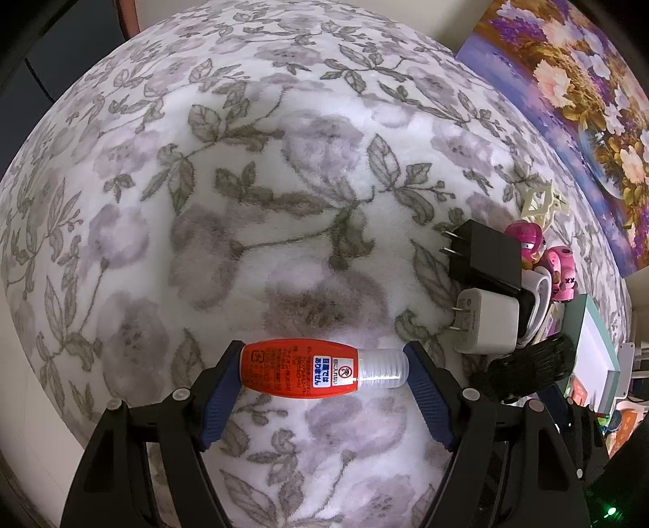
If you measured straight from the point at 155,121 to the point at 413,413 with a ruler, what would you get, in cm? about 30.8 cm
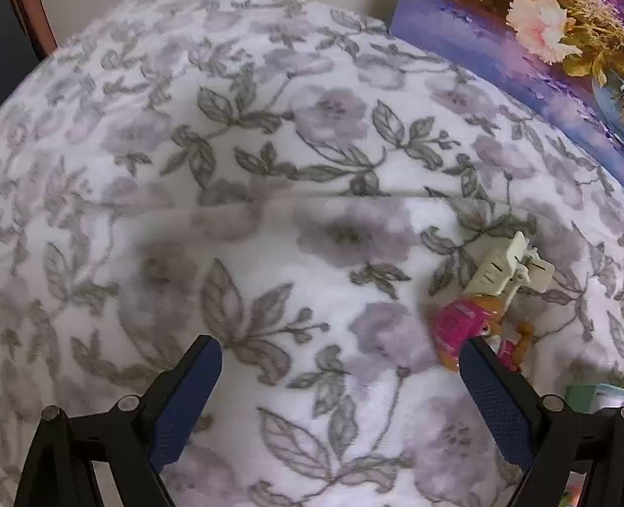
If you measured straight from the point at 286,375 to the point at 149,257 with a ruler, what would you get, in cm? about 11.6 cm
